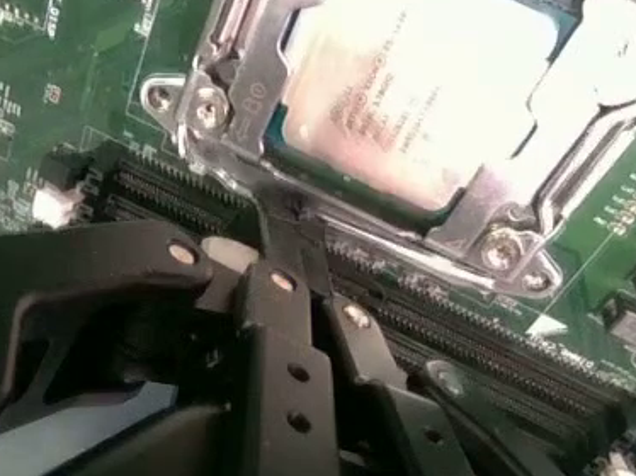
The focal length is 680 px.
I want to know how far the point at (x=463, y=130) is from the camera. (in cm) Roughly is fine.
14 centimeters
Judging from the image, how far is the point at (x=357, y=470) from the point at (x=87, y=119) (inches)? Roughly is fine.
4 inches
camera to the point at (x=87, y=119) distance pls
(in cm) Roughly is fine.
16 centimeters
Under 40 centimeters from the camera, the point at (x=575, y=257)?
yes
